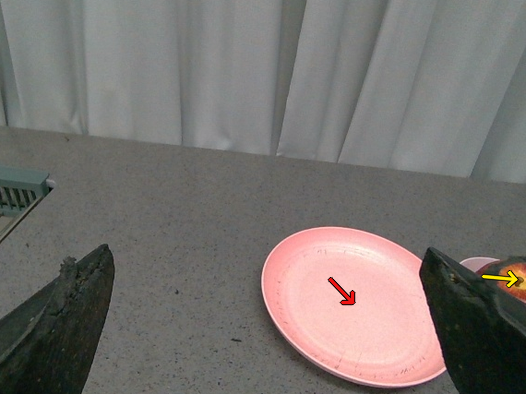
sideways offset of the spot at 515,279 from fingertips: Right by 0.308m.
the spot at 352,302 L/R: Right.
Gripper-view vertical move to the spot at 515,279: Down.
